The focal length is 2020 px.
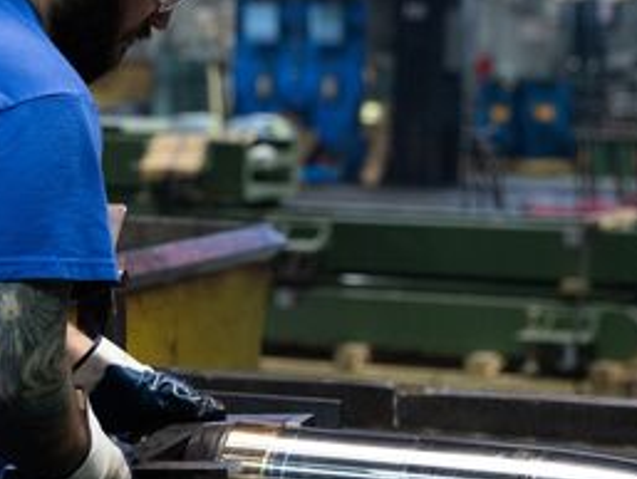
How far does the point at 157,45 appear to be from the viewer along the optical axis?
57.1 feet

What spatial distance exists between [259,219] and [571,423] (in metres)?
4.89

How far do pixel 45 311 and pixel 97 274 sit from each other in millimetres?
54

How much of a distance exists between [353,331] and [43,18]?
5.84 metres

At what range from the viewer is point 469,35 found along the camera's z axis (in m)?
16.0

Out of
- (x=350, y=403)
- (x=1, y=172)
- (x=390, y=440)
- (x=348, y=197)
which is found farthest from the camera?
(x=348, y=197)

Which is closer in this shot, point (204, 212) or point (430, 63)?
point (204, 212)

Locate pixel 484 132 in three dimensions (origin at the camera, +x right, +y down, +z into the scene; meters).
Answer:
(1.37, -0.88, 16.65)

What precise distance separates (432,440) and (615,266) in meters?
5.23

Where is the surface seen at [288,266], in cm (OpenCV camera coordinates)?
(-11, 10, 779)

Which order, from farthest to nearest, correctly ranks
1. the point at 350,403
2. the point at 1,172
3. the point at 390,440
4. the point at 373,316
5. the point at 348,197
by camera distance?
the point at 348,197, the point at 373,316, the point at 350,403, the point at 390,440, the point at 1,172

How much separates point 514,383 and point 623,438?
4.00 m

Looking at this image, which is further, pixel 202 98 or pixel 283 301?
pixel 202 98

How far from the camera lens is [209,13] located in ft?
56.7

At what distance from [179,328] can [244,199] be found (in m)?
3.74

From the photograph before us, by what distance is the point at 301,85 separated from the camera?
55.0ft

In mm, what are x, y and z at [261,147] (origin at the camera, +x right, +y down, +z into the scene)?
(-243, -390, 8590)

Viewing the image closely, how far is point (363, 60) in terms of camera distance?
54.4ft

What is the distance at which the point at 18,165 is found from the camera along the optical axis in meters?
1.69

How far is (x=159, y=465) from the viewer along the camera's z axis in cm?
244

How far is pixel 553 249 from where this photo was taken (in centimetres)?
759

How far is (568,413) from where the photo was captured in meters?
3.43
